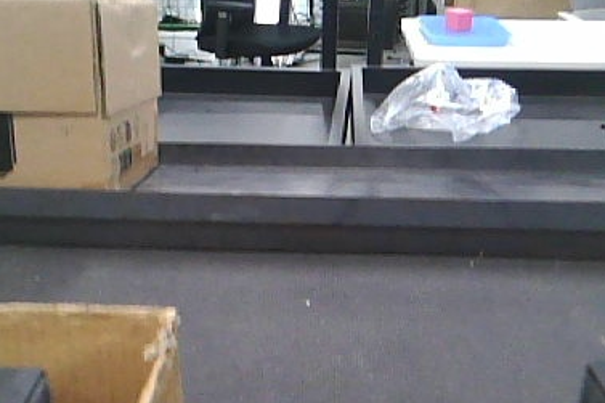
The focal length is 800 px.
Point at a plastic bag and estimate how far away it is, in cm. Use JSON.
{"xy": [432, 98], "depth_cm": 162.9}
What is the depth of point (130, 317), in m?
0.480
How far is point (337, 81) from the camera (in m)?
1.766
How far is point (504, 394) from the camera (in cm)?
71.3
